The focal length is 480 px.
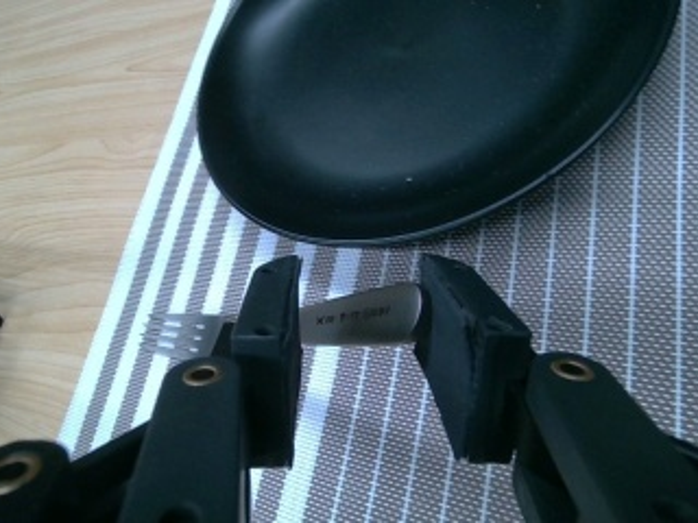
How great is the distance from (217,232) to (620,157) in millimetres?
183

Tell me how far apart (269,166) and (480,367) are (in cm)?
17.4

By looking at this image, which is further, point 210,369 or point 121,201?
point 121,201

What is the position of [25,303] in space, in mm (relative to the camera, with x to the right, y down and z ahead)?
(-207, 27, 290)

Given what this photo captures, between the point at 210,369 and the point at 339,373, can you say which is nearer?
the point at 210,369

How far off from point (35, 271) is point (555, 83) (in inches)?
12.38

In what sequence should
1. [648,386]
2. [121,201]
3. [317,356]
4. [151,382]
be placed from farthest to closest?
1. [121,201]
2. [151,382]
3. [317,356]
4. [648,386]

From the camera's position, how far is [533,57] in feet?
0.65

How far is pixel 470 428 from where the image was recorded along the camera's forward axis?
0.08m

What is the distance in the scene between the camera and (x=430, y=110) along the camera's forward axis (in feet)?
0.69

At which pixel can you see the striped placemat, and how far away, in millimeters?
[624,284], 164 millimeters

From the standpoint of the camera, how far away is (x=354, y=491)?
17.4cm

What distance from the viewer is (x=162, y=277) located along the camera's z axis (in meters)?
0.25

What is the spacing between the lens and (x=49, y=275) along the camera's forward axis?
0.29 m

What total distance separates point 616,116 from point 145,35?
326mm

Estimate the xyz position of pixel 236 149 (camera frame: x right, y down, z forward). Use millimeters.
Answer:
(-56, -56, 233)

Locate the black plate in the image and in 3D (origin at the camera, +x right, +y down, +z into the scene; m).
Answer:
(428, 107), at (0.035, -0.068, 0.211)

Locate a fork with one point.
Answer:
(341, 321)

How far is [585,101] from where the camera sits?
0.572ft

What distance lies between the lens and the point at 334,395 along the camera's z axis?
19.0 centimetres
